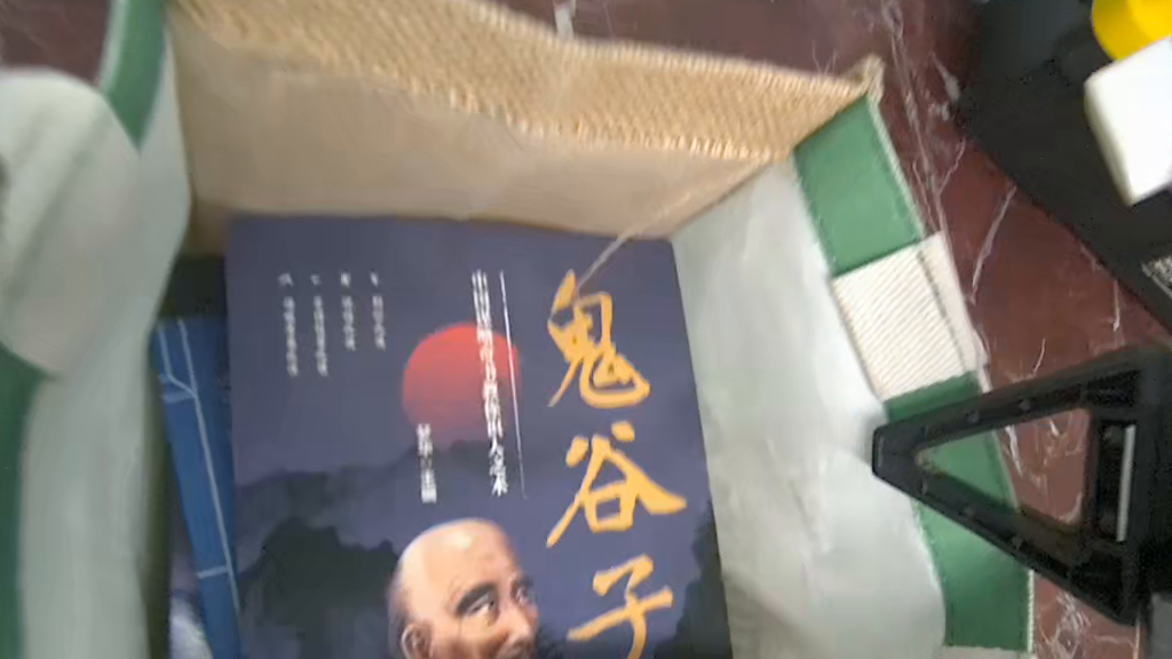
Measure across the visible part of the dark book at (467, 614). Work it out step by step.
Real size ≈ 14.5 cm
Opposite edges: (242, 627), (722, 601)
Apparent size = √((722 - 242)² + (627 - 601)²) = 481 px
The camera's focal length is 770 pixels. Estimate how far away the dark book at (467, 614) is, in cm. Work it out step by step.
Distance = focal length × real size / apparent size = 770 × 14.5 / 481 = 23.2 cm
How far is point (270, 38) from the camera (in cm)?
16.0
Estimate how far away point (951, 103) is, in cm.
63.1
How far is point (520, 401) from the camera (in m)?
0.249
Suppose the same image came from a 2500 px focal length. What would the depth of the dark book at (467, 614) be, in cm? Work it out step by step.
Distance = focal length × real size / apparent size = 2500 × 14.5 / 481 = 75.4 cm
